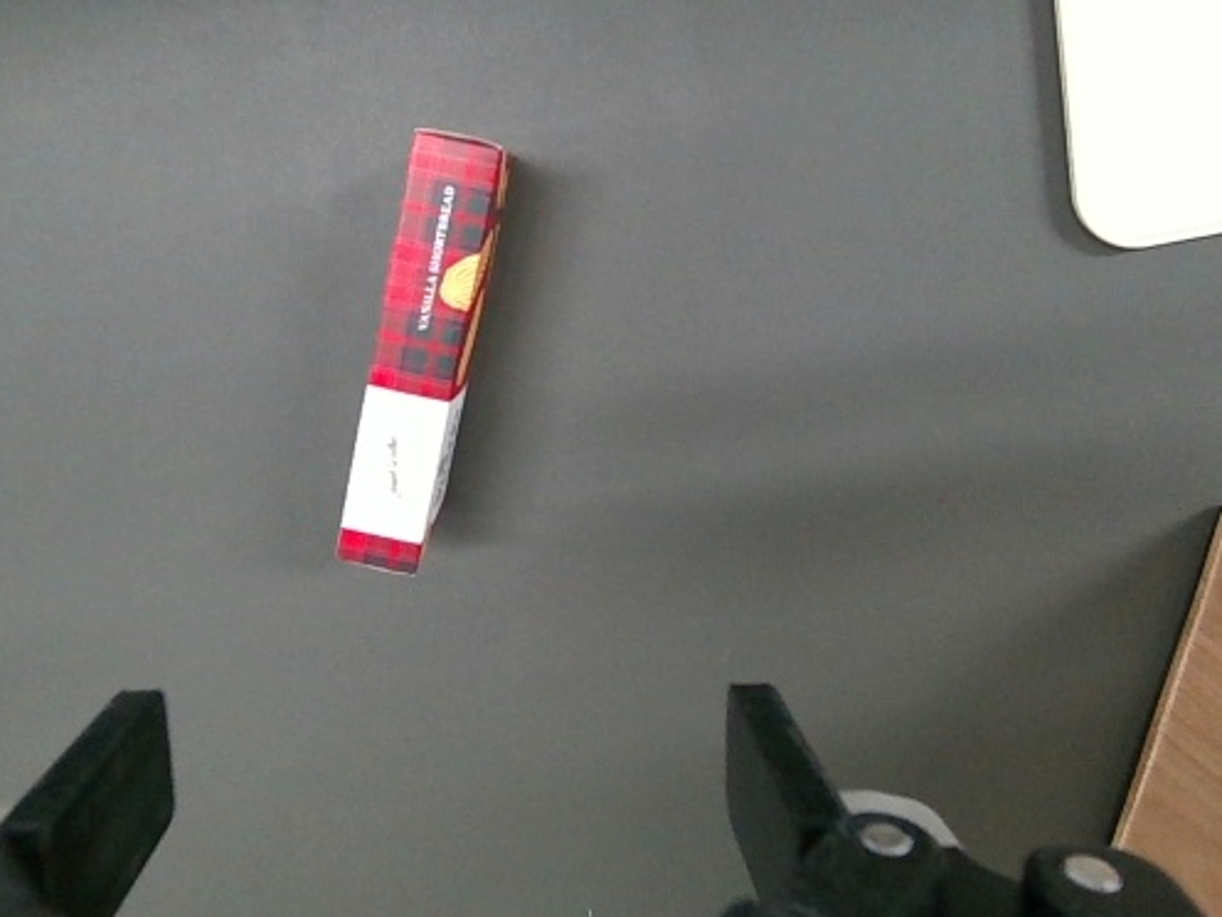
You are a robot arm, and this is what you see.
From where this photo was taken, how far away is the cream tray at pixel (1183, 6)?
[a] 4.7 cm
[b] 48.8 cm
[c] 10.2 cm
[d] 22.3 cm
b
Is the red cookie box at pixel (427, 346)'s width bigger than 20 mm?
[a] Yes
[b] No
a
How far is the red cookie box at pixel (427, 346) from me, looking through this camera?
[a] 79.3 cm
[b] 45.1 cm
b
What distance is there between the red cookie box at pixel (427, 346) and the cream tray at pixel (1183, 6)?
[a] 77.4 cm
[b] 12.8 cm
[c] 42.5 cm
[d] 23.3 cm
c
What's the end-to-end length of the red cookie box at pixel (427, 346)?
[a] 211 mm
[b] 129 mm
a
